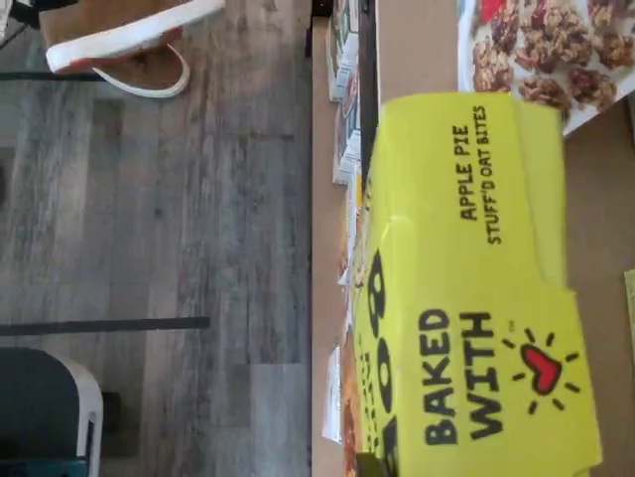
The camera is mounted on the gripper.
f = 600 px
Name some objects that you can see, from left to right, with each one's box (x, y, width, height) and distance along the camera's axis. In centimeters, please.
- brown shoe: [40, 0, 185, 73], 98.8 cm
- brown shoe: [93, 45, 97, 53], 111.4 cm
- white food box: [321, 346, 21, 98], 80.6 cm
- white food box: [326, 0, 33, 102], 91.7 cm
- white food box: [333, 67, 28, 117], 89.9 cm
- granola food package: [458, 0, 177, 134], 25.9 cm

